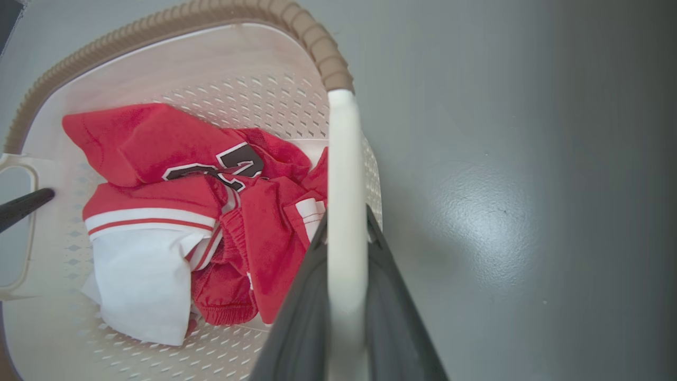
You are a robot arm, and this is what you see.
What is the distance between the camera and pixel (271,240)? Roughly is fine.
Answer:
199 millimeters
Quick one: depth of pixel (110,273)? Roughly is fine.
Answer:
196 millimeters
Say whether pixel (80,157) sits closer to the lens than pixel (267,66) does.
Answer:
Nope
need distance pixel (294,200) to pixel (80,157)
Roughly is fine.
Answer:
188 millimeters
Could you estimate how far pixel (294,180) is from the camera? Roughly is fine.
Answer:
222 millimeters
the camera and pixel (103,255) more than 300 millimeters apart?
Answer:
Nope
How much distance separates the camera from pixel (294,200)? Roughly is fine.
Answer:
205 millimeters
